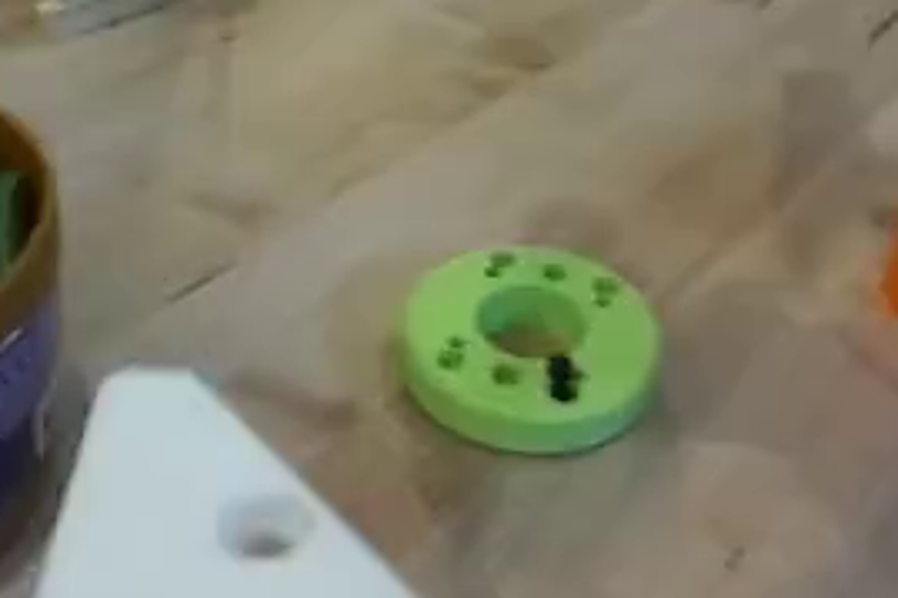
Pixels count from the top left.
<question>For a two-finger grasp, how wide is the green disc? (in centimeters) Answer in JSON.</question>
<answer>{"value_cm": 8.5}</answer>
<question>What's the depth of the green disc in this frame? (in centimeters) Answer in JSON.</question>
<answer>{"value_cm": 42.9}</answer>
